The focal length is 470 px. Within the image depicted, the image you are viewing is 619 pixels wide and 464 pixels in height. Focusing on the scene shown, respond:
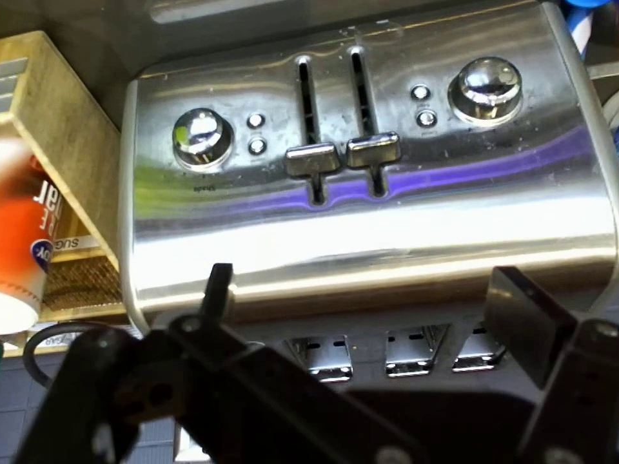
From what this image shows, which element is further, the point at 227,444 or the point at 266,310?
the point at 266,310

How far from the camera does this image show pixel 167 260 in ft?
0.889

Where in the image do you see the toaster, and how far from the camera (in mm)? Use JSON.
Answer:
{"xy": [373, 238], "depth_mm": 262}

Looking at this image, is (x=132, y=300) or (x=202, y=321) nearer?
(x=202, y=321)

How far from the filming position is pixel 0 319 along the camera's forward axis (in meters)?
0.285

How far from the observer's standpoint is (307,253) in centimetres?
26.4

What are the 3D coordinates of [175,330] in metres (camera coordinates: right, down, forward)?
(-0.032, 0.023, 0.111)

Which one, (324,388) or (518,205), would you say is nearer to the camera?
(324,388)

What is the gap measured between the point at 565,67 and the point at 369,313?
7.01 inches

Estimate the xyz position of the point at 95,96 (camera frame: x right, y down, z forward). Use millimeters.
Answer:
(-175, -111, 375)

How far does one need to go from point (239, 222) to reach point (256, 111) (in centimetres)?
7.5

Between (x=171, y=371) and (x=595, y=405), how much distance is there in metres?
0.086

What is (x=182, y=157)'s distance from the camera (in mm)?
285

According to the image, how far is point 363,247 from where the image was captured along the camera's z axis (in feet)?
0.857

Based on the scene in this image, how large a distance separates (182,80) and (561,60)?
0.232 m

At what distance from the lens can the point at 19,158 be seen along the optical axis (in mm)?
302

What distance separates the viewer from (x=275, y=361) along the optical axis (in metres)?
0.094

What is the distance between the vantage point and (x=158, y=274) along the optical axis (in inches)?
10.62
